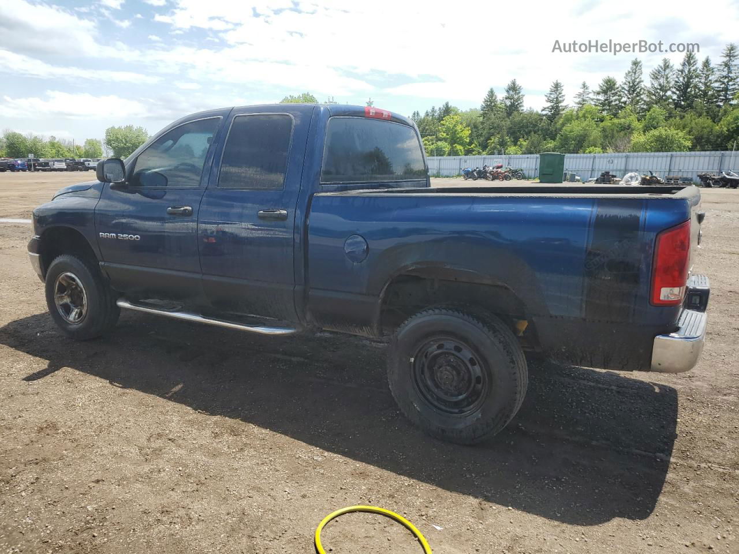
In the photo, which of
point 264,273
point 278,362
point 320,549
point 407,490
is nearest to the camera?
point 320,549

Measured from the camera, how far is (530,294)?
2.97 m

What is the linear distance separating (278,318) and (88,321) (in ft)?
7.18

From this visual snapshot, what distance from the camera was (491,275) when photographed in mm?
3059

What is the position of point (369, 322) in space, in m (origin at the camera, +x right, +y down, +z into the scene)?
(0.00, 0.32, 3.59)

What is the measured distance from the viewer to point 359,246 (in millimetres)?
3463

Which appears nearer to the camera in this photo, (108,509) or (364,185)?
(108,509)

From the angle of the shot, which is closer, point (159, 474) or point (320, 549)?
point (320, 549)

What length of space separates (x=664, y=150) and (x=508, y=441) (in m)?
74.9

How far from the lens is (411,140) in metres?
5.00

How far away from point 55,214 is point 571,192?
4.85 m

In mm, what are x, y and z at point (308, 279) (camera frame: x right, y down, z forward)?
(-446, 15, 3738)

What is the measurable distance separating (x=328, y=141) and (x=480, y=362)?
2.03 metres

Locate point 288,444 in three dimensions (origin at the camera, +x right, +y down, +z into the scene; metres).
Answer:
(-0.52, 1.07, 3.31)

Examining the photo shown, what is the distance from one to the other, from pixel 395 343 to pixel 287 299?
0.93 m

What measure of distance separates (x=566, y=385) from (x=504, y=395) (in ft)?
4.43

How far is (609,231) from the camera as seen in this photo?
2721 millimetres

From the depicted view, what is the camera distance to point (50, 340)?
5.18 meters

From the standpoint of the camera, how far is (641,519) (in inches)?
103

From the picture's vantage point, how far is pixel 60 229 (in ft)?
16.7

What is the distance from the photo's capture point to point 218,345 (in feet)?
16.7

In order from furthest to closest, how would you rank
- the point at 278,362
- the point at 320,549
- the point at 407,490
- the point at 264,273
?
the point at 278,362, the point at 264,273, the point at 407,490, the point at 320,549

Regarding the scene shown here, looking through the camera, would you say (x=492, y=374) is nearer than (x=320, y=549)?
No
